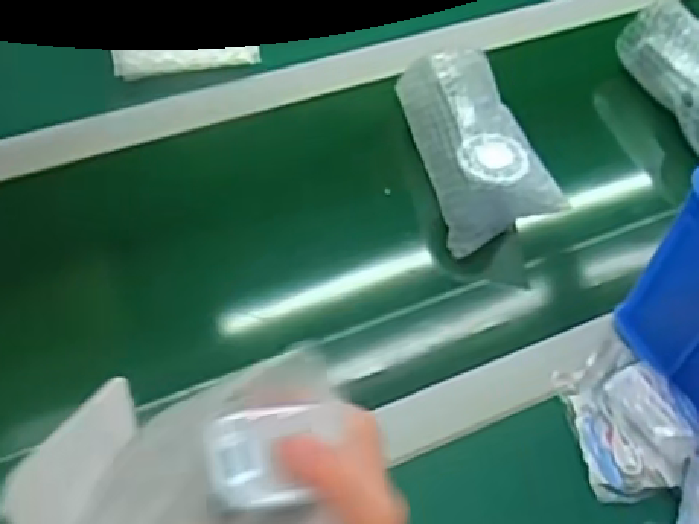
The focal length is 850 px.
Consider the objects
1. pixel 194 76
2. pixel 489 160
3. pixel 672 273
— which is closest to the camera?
pixel 672 273

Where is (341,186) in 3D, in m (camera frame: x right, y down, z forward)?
(-0.007, -0.069, 0.786)

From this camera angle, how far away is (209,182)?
2.563 ft

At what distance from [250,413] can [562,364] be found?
0.422 metres

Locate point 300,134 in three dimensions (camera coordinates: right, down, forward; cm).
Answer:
(-4.4, -11.6, 77.6)

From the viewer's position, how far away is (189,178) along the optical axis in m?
0.778

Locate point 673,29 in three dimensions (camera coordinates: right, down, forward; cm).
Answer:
(29.2, -20.9, 77.9)

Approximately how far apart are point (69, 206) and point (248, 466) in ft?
1.833

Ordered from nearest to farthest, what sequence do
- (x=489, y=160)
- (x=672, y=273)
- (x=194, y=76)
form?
(x=672, y=273) < (x=489, y=160) < (x=194, y=76)

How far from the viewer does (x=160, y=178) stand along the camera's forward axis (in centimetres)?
77.1

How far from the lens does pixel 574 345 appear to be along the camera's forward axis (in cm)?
64.2

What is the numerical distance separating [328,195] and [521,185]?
0.652 ft

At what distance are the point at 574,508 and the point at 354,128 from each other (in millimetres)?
374

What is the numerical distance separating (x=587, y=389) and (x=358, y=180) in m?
0.286

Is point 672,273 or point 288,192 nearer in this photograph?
point 672,273

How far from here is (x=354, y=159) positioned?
0.779 metres

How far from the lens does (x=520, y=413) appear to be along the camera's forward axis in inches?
24.70

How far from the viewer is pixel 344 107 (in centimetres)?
76.8

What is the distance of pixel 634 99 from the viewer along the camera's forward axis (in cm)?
84.2

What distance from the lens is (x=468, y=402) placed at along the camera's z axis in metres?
0.651

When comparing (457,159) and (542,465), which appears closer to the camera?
(542,465)

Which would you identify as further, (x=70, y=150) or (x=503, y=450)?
(x=70, y=150)

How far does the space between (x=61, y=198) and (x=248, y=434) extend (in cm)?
55.0
